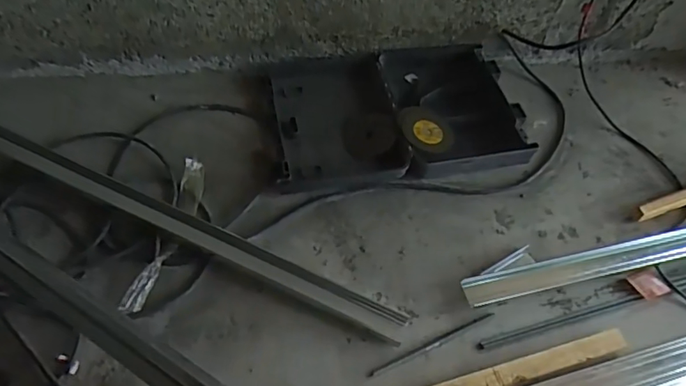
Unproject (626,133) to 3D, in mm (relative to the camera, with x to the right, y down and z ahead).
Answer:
(588, -122, 1060)

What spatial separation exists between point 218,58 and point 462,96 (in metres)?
0.511

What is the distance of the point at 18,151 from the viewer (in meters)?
0.899

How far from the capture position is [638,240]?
0.917 metres

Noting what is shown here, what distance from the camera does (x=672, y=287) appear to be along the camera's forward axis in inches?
34.23

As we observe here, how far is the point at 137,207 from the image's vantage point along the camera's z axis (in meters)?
0.865

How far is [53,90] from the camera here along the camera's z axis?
99.1 centimetres

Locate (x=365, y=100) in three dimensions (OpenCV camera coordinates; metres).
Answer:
(0.044, -0.186, 1.032)

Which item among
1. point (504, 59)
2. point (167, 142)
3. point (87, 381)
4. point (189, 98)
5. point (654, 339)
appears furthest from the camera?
point (504, 59)

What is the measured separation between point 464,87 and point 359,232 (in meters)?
0.390

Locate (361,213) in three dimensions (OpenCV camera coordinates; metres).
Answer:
(0.033, 0.036, 0.927)

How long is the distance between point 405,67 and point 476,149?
0.289 m

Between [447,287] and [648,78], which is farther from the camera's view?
[648,78]

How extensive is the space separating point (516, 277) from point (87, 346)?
678 mm

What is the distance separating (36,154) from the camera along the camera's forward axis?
903 millimetres

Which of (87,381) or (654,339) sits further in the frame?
(654,339)

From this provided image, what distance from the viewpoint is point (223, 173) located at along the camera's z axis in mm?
934

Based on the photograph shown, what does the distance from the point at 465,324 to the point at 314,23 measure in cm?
64.7

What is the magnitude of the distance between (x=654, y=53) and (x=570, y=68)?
0.228 meters

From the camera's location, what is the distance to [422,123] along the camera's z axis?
0.989 m

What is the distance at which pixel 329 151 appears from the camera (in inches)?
38.69

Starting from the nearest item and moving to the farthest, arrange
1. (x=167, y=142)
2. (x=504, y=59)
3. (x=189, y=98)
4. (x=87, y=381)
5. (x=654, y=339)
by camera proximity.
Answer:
(x=87, y=381), (x=654, y=339), (x=167, y=142), (x=189, y=98), (x=504, y=59)

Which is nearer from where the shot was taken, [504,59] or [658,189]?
[658,189]
